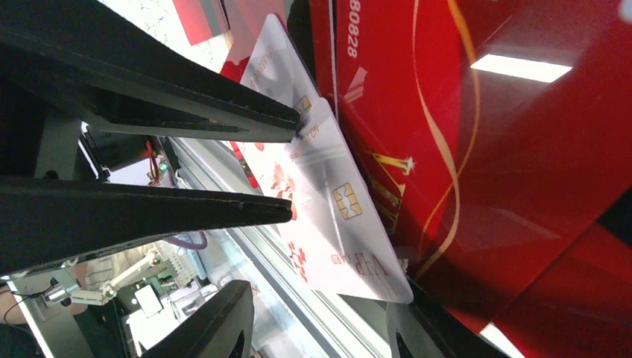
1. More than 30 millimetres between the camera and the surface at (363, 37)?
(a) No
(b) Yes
b
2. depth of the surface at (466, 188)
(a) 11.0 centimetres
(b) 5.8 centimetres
b
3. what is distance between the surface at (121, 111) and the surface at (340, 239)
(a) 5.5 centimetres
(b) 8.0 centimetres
b
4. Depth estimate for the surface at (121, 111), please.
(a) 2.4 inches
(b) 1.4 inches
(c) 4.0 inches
c
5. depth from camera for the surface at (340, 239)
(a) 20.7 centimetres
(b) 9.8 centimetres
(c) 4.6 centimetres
b
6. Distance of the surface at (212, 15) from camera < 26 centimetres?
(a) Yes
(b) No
a
